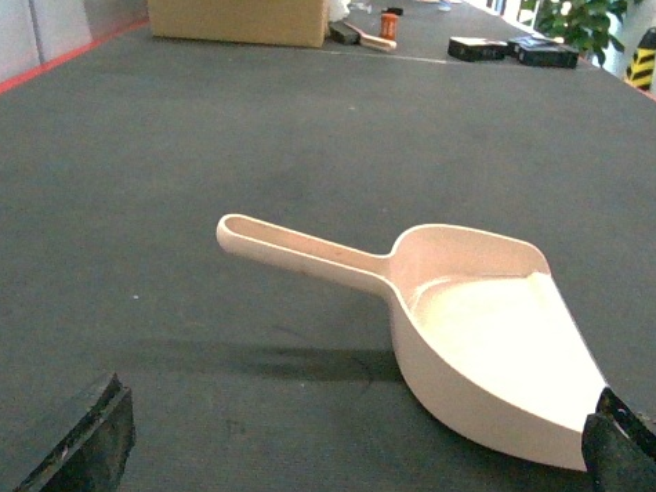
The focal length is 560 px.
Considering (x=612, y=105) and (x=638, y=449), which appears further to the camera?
(x=612, y=105)

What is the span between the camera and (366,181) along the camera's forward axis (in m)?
0.707

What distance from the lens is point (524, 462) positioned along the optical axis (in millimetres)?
330

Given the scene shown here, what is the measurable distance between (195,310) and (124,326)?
2.17 inches

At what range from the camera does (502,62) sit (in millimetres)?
1441

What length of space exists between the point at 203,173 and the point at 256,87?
450 mm

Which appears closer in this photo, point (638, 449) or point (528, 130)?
point (638, 449)

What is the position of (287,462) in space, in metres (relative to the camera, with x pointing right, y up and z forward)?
(-0.024, -0.127, 0.324)

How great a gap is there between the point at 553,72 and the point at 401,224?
0.958 meters

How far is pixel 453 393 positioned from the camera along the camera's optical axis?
0.333 meters

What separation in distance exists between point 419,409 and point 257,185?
39.1cm

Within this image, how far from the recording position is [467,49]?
146.0 cm

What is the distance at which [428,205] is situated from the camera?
65.6 centimetres

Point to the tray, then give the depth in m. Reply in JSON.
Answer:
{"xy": [479, 332], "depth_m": 0.426}

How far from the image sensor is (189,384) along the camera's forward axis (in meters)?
0.374

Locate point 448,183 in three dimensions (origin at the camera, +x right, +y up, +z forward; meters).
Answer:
(0.153, 0.080, 0.715)

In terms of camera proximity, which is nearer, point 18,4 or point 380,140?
point 380,140

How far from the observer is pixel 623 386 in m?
0.394
